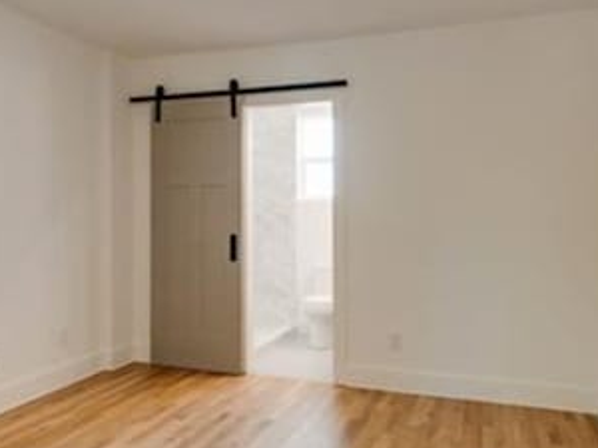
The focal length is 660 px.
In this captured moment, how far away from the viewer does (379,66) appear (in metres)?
4.66

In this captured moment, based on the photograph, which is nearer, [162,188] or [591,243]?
[591,243]

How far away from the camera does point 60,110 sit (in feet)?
14.7

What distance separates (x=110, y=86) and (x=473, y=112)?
106 inches

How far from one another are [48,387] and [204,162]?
6.58ft

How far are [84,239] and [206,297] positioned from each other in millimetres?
1030

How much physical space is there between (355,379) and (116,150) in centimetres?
252

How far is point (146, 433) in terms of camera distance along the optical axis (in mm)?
3613

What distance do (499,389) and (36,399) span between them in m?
3.02

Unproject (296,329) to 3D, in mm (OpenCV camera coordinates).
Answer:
(-47, 1089, 6776)

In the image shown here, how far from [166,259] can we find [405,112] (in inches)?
85.2

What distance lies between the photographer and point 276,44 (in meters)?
4.86

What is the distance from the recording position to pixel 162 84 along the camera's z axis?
5196 millimetres

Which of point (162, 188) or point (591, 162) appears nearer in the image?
point (591, 162)

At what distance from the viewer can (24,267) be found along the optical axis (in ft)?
13.6

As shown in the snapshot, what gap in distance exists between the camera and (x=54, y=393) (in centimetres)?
433

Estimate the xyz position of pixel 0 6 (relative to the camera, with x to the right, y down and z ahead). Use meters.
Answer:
(-1.81, -1.31, 3.87)

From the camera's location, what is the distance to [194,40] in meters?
4.75

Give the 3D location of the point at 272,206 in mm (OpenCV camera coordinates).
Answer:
(-292, -180, 6763)

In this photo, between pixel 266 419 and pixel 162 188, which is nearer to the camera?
pixel 266 419

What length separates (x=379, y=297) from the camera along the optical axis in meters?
4.66
